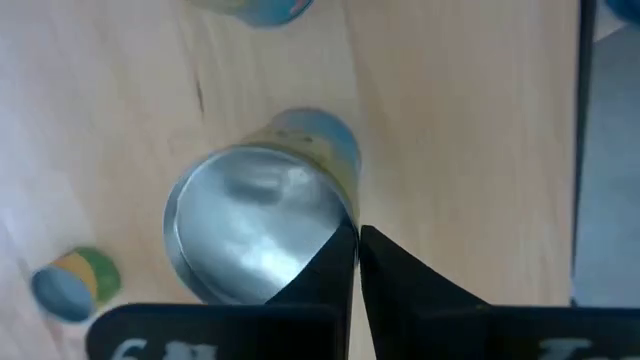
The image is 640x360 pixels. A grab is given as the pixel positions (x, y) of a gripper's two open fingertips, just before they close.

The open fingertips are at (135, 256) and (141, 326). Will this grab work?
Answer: No

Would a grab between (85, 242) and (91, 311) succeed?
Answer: Yes

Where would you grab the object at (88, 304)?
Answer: [[53, 246], [116, 309]]

